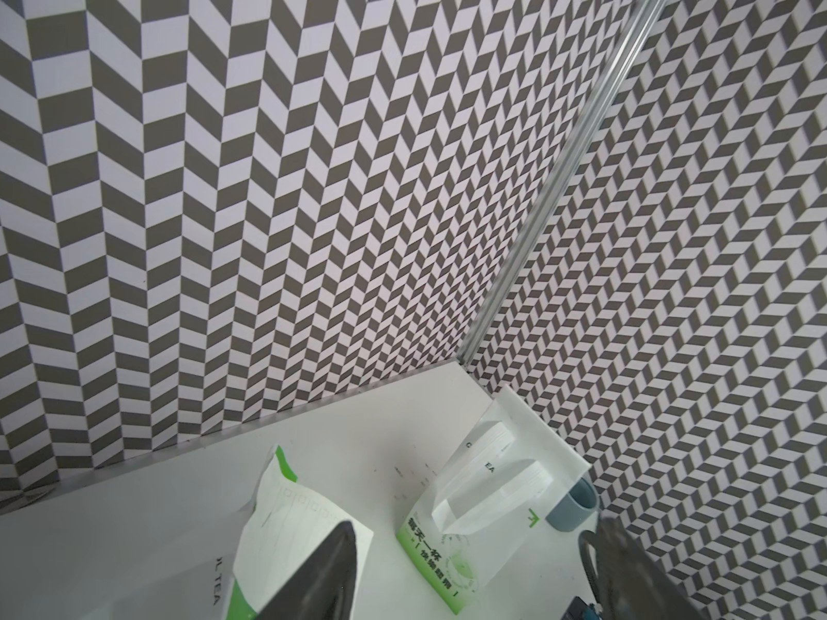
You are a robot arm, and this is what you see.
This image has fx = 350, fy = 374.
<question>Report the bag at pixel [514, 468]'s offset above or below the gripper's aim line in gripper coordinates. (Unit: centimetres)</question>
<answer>20.1 centimetres down</answer>
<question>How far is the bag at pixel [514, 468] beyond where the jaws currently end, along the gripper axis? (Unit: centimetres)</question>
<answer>20.9 centimetres</answer>
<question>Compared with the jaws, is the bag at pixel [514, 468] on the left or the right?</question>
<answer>right</answer>
